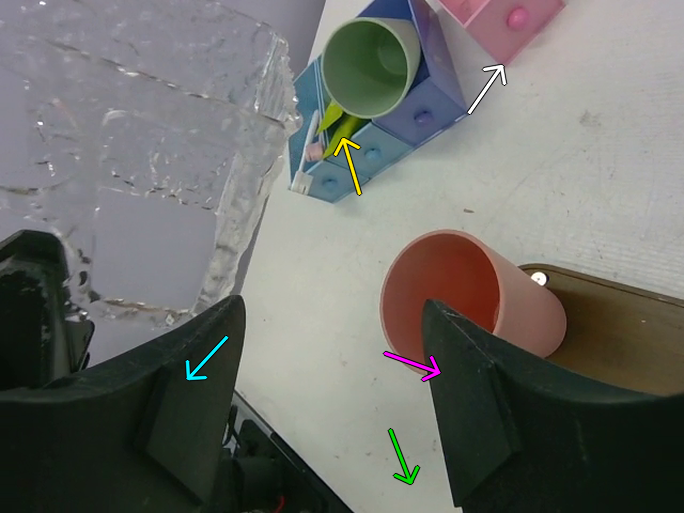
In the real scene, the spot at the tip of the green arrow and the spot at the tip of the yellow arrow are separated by 36.3 cm, point to point.
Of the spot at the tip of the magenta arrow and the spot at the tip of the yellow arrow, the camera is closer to the spot at the tip of the magenta arrow.
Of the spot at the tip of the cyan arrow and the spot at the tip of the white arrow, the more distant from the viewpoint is the spot at the tip of the white arrow.
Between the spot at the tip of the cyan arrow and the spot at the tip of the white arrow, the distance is 45.0 cm.
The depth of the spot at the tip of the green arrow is 41.1 cm.
